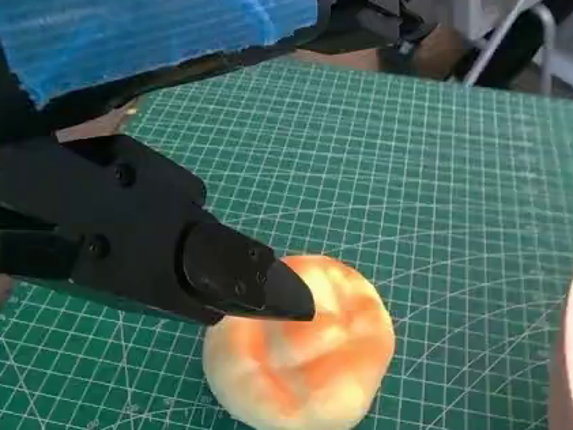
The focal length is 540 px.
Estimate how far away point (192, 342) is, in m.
0.248
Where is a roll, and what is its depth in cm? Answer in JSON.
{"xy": [302, 349], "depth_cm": 20.0}
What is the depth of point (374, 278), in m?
0.277
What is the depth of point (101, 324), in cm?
25.1
